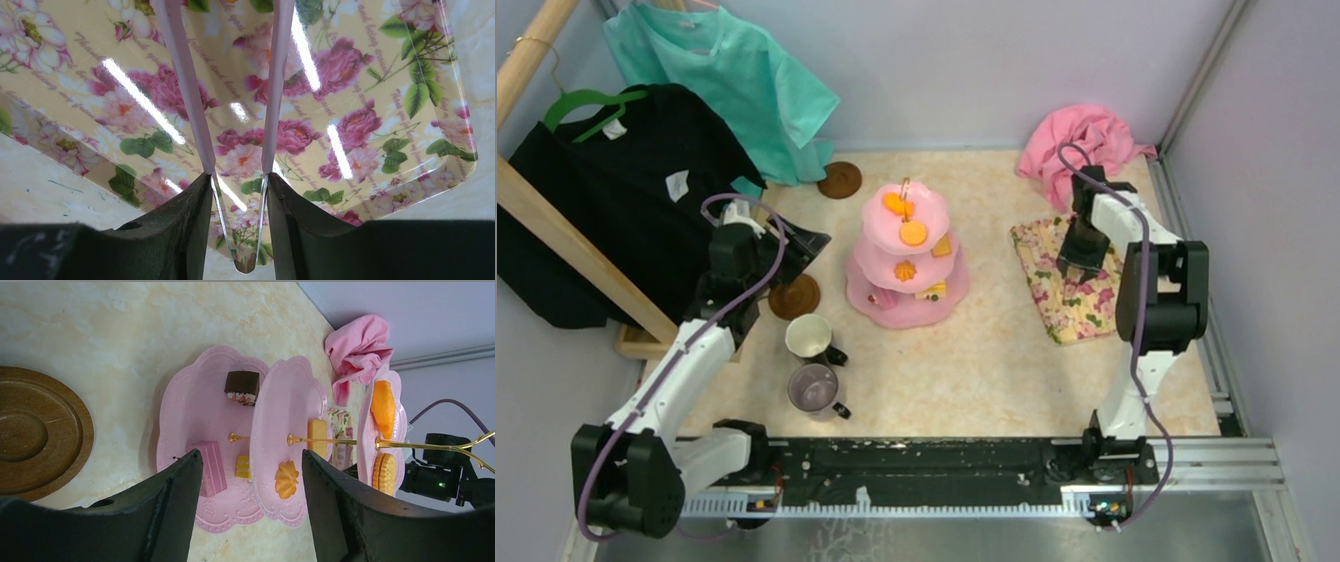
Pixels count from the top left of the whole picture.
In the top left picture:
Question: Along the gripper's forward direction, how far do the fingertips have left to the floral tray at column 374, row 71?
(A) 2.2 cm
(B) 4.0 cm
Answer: (B) 4.0 cm

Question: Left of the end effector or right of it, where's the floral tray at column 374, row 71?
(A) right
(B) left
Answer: (A) right

